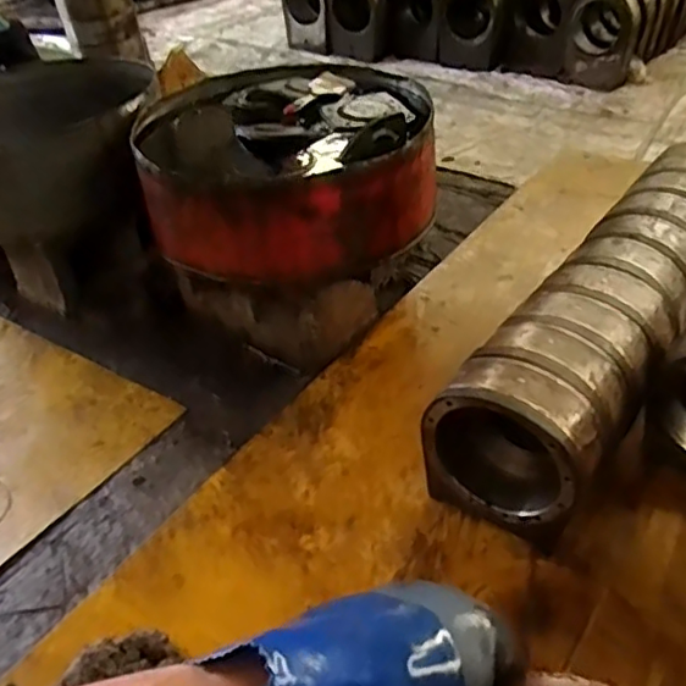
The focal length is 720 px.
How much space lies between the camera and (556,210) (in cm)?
171.6

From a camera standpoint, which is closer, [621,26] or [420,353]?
[420,353]

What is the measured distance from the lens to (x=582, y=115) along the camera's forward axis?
2.172 m

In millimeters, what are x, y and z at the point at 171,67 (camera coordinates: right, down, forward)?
(-461, -740, 1942)

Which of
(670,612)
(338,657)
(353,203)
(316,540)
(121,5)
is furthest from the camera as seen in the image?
(121,5)

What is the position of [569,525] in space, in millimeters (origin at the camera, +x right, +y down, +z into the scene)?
(320, 258, 1021)

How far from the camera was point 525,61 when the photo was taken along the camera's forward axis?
2432mm

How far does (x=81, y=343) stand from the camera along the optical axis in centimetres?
146.3

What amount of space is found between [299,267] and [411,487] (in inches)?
15.70

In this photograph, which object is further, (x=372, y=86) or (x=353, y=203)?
(x=372, y=86)

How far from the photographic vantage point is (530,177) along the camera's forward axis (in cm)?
183.6

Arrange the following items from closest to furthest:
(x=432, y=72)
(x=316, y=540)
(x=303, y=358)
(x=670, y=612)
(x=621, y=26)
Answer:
1. (x=670, y=612)
2. (x=316, y=540)
3. (x=303, y=358)
4. (x=621, y=26)
5. (x=432, y=72)

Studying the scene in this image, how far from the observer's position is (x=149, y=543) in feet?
3.338

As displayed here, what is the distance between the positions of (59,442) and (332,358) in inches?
19.29

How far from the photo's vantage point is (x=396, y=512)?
1.056m

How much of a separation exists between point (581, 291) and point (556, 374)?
17.9 centimetres

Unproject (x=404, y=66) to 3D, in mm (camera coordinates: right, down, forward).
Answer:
(216, -968, 2532)

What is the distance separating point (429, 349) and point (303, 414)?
0.927 ft

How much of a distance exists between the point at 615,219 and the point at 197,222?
0.697m

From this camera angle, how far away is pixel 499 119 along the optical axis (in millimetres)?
2183

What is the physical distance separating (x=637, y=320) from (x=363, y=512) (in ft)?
1.576

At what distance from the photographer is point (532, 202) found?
5.730ft

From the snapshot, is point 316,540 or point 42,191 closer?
point 316,540
